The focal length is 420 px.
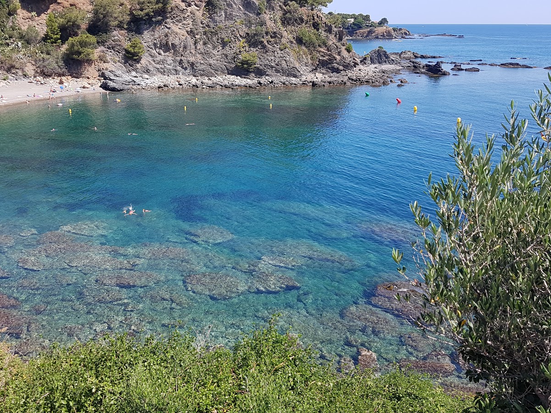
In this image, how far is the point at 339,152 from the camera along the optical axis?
54.4m

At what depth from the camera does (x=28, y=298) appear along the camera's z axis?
23309 millimetres

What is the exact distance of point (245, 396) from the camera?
1180cm

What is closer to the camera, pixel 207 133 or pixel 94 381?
pixel 94 381

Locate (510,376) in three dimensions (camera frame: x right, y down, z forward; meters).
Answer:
(5.38, 3.90, 10.20)

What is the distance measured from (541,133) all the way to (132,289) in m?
21.7

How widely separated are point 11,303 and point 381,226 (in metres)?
26.6

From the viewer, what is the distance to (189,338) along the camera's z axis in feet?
49.4

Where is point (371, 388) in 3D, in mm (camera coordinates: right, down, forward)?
(3500, 6699, 15864)

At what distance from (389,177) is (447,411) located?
33.2 m

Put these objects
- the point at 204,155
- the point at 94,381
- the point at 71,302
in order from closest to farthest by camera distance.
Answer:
the point at 94,381, the point at 71,302, the point at 204,155

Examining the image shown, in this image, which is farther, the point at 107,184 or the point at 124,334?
the point at 107,184

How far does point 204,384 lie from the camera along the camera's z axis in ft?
41.4

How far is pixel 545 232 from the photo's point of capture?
949cm

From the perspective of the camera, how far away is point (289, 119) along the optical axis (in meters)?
68.4

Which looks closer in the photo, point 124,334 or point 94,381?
point 94,381

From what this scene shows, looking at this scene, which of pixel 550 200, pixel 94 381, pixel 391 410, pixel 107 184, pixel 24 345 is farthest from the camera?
pixel 107 184

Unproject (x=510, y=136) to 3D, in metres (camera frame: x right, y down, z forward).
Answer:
(5.78, -1.73, 10.96)

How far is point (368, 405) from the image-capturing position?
1415cm

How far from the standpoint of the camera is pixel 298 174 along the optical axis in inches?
1831

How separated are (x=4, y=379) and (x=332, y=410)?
1055 cm

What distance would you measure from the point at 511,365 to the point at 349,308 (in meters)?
14.9

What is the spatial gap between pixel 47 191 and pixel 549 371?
40.1 m
